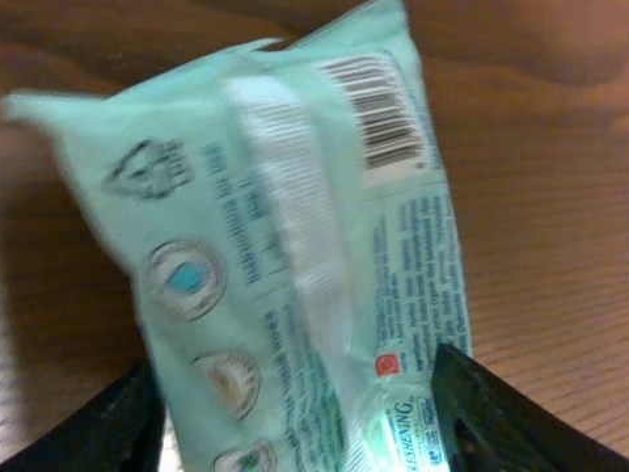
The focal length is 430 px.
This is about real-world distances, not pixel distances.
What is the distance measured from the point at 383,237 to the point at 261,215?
0.092ft

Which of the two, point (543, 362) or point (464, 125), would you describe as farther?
point (543, 362)

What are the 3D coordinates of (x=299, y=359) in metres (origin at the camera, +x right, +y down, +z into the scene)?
(-0.003, 0.024, 0.082)

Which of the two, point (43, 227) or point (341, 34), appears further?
point (341, 34)

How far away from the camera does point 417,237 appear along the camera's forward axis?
0.300 ft

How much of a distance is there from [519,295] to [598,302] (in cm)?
4.2

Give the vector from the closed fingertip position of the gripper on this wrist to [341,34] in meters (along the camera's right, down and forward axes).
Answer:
(0.013, -0.084, 0.010)

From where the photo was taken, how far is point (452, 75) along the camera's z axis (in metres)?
0.124

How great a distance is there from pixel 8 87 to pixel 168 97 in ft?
0.113

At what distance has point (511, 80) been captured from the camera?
134 mm

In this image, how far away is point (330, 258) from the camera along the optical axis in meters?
0.084

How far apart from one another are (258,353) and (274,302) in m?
0.010

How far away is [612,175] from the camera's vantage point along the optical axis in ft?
0.526

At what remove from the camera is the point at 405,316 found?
9.3cm

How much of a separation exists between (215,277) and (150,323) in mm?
14

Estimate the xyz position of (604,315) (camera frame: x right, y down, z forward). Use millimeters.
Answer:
(109, 30, 167)

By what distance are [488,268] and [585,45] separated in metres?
0.082

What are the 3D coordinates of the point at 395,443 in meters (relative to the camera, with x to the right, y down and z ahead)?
(0.018, 0.047, 0.097)

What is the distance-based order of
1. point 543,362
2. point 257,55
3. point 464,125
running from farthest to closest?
point 543,362, point 464,125, point 257,55

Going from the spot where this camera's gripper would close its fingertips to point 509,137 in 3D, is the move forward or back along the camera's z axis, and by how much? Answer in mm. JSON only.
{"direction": "forward", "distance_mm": 42}

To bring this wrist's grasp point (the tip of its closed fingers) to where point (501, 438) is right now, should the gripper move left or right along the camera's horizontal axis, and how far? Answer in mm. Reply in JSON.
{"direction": "right", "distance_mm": 37}

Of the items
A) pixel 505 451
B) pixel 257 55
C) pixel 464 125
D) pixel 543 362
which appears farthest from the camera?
pixel 543 362

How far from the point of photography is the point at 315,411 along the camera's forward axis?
8.6 cm

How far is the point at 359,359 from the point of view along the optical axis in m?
0.091

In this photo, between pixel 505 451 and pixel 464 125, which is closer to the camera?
pixel 505 451

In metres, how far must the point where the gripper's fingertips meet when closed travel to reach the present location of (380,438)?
0.024

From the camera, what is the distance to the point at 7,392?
0.273ft
